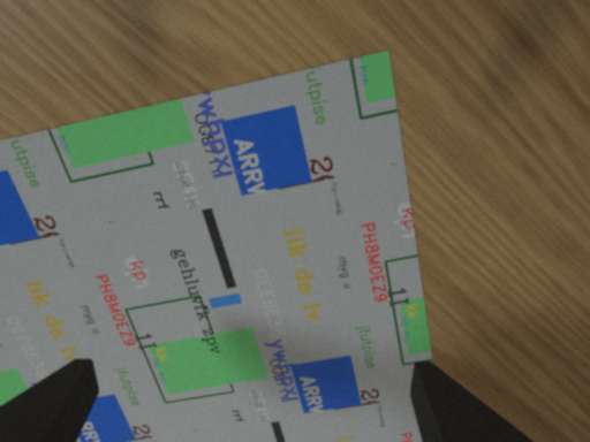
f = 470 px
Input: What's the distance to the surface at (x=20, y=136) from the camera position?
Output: Around 13.7 cm.
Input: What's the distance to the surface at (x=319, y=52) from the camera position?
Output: Around 12.6 cm.
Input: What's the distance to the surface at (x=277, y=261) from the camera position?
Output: Around 15.0 cm.
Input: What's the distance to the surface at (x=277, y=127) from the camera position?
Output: Around 13.4 cm.
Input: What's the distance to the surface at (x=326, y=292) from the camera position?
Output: Around 15.4 cm.
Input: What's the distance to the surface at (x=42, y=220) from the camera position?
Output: Around 14.7 cm.
